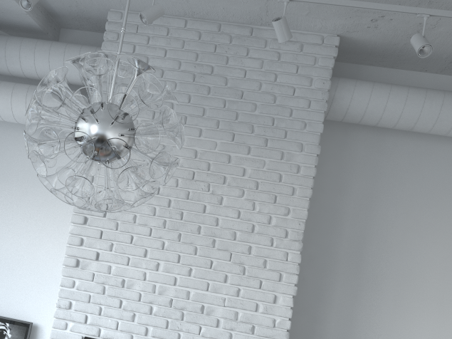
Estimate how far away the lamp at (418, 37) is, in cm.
359.3
